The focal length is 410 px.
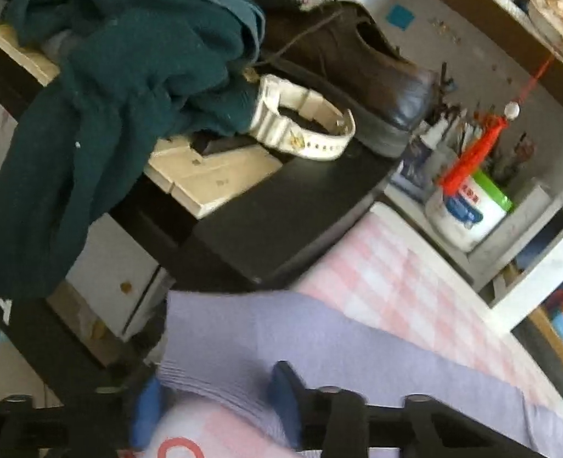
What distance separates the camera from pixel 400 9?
0.654 meters

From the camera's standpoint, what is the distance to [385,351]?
0.231 m

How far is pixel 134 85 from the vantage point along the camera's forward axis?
7.52 inches

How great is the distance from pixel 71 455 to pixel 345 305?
0.669 ft

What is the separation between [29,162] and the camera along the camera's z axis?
0.204 meters

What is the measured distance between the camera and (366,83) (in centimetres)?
34.3

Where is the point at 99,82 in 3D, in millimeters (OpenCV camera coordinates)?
(-89, -77, 184)

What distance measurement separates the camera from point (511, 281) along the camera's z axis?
459 mm

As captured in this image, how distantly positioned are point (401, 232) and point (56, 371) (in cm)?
52.0

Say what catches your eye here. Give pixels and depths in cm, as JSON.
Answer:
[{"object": "white tub", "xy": [468, 212], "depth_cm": 48.3}, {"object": "purple sleeve cuff", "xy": [215, 361], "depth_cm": 15.5}]

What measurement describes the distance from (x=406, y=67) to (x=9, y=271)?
1.149ft

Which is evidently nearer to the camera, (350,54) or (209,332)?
(209,332)

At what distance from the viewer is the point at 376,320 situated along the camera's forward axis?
0.258 meters

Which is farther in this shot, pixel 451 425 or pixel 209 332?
pixel 209 332

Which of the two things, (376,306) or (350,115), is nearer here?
(376,306)

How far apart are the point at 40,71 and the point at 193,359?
219 mm

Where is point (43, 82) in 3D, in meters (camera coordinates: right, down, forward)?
(-0.155, -0.104, 0.231)

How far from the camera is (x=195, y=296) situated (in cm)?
17.9
